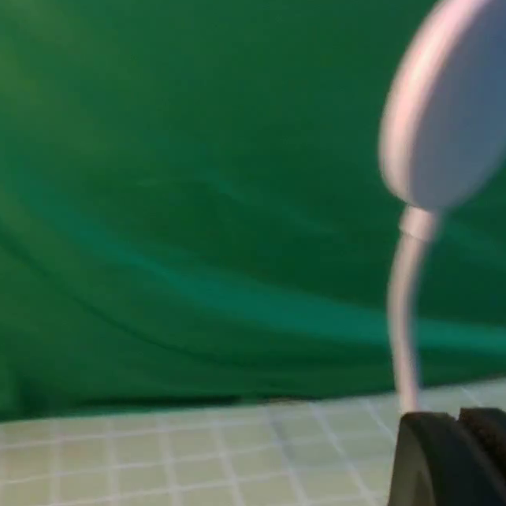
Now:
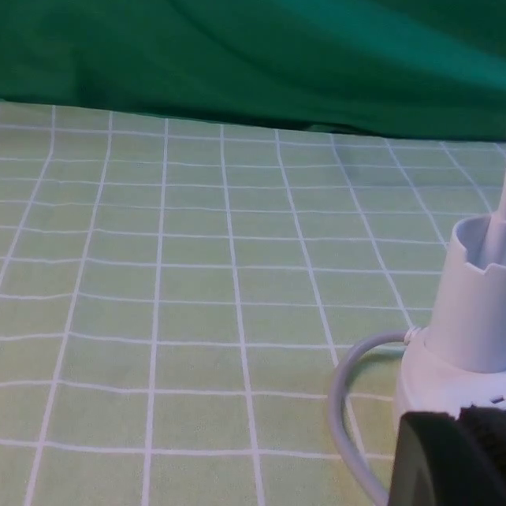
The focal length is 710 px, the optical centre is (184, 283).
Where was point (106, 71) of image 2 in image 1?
[46, 382]
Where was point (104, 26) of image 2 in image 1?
[39, 346]
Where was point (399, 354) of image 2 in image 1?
out of view
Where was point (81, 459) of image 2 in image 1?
out of view
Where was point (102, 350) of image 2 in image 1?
out of view
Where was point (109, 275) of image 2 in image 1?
out of view
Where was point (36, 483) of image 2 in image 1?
out of view
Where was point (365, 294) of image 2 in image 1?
out of view
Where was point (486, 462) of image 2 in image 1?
on the gripper
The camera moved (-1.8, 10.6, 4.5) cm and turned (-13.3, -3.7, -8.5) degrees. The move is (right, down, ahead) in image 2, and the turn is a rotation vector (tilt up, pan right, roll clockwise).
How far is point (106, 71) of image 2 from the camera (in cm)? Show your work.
Same point in image 1: (46, 382)
Lens distortion: small
Without the rotation = (46, 382) rotated by (13.3, 3.7, 8.5) degrees = (93, 199)
Disparity in y = 199 - 71 = 128 px
Pixels from centre = 199 - 283 = -84 px
Depth = (focal length * move down - pixels from centre * move ahead) / disparity = (710 * 10.6 - (-84) * 4.5) / 128 = (7526 - (-378)) / 128 = 7904 / 128 = 61.8 cm
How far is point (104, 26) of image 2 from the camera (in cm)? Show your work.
Same point in image 1: (39, 346)
Lens distortion: small
Without the rotation = (39, 346) rotated by (13.3, 3.7, 8.5) degrees = (90, 162)
Disparity in y = 162 - 26 = 136 px
Pixels from centre = 162 - 283 = -121 px
Depth = (focal length * move down - pixels from centre * move ahead) / disparity = (710 * 10.6 - (-121) * 4.5) / 136 = (7526 - (-544.5)) / 136 = 8070.5 / 136 = 59.3 cm
